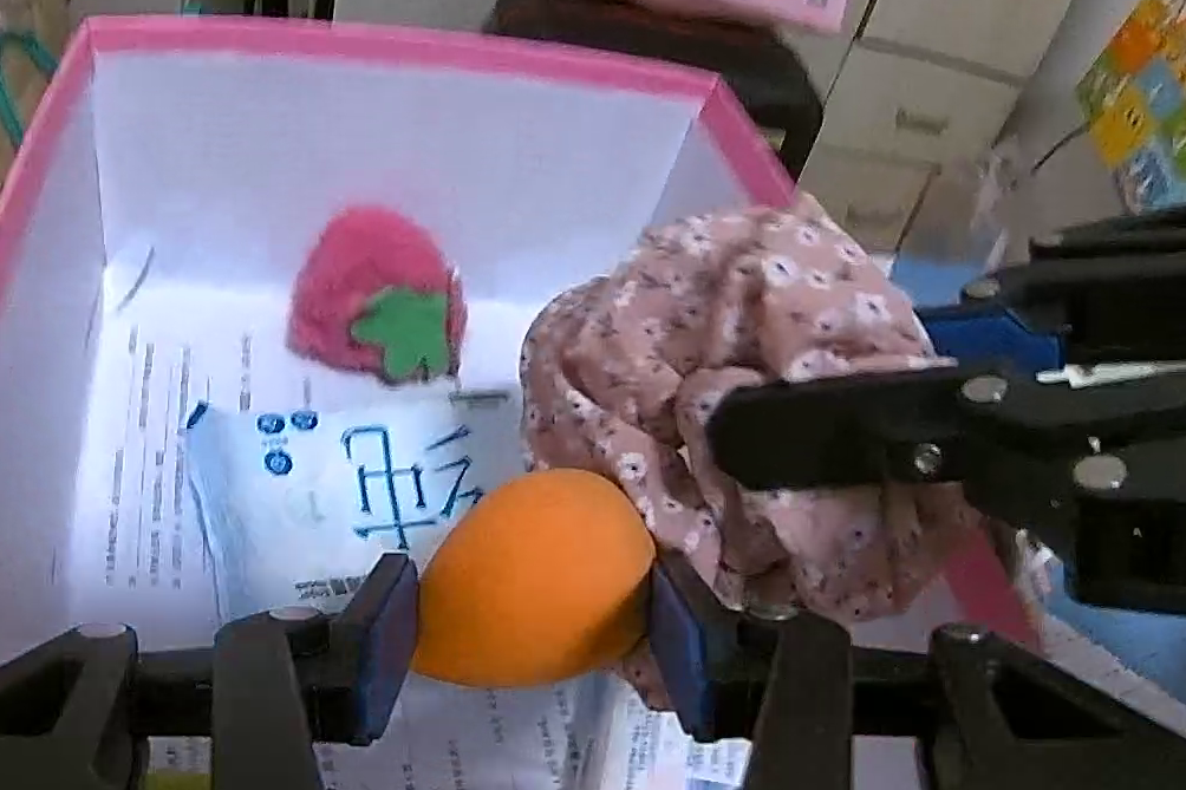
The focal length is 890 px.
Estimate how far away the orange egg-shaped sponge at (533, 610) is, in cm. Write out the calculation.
Physical size ≈ 3.7 cm
Edges: (526, 686), (546, 471)
Size in pixels = √((546 - 526)² + (686 - 471)²) = 216 px
Depth = focal length · physical size / size in pixels = 890 · 3.7 / 216 = 15.2 cm
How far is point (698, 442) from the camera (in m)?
0.142
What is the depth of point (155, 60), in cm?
23.2
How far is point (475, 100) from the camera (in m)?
0.265
